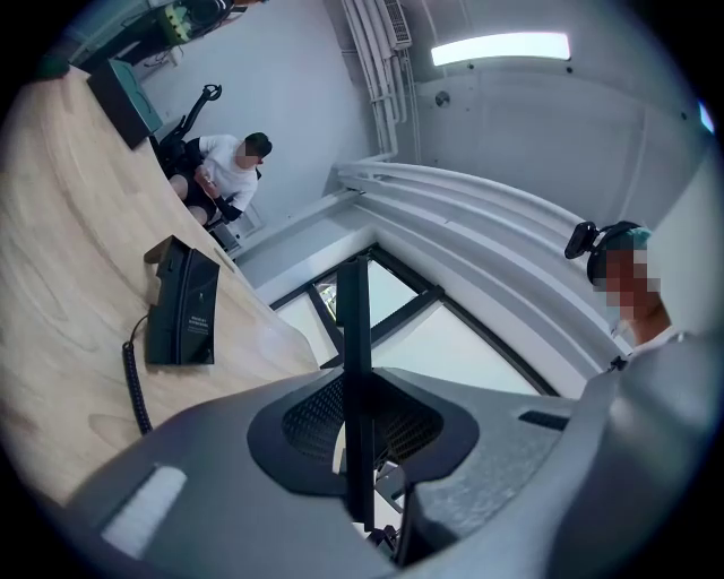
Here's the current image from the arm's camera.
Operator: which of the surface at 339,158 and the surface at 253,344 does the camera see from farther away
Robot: The more distant is the surface at 339,158.
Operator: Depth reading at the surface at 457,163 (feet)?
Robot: Roughly 5.8 feet.
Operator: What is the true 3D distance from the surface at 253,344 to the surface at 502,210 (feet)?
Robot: Around 4.6 feet.
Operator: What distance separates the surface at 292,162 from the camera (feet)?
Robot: 6.0 feet or so.
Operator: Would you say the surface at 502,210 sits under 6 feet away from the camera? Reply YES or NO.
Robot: YES
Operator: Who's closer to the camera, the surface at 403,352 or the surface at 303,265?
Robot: The closer one is the surface at 403,352.
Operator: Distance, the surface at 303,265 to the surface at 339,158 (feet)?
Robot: I'd say 5.6 feet.
